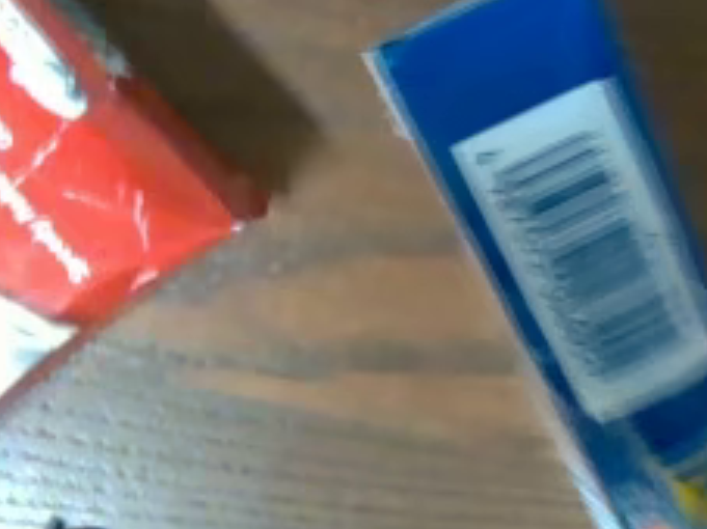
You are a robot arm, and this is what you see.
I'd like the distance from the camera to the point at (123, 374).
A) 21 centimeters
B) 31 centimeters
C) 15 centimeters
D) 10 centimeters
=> A
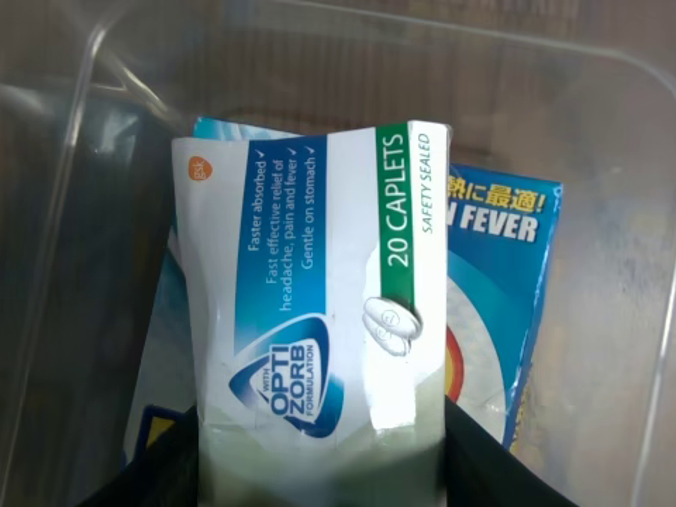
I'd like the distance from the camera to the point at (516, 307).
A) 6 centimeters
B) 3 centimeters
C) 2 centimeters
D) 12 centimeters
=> D
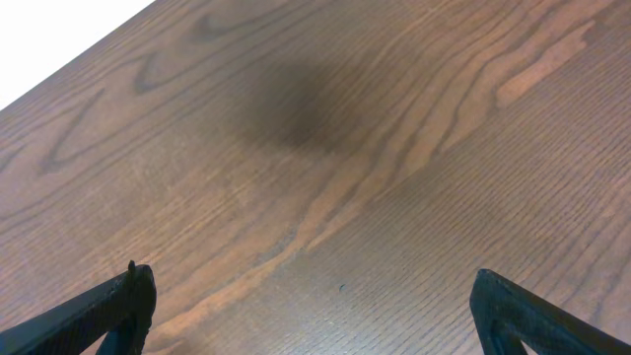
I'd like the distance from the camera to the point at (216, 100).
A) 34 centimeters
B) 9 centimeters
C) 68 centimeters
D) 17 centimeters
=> A
